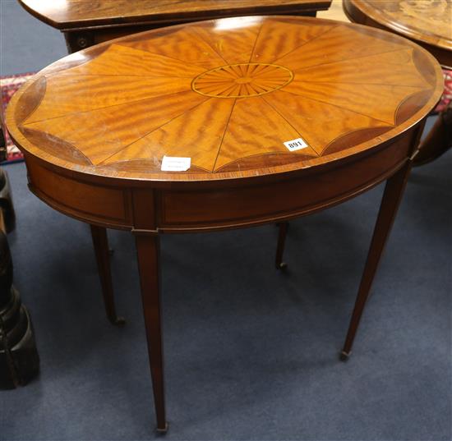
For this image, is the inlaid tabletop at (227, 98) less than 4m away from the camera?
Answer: yes
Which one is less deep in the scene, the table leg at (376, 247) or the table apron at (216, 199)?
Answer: the table apron
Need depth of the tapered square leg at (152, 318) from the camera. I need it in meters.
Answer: 1.69m
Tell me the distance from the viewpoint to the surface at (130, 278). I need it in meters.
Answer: 2.38m
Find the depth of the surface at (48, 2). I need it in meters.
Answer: 2.12m
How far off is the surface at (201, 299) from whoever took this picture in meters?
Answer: 2.30m
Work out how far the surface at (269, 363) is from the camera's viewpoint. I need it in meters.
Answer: 2.09m
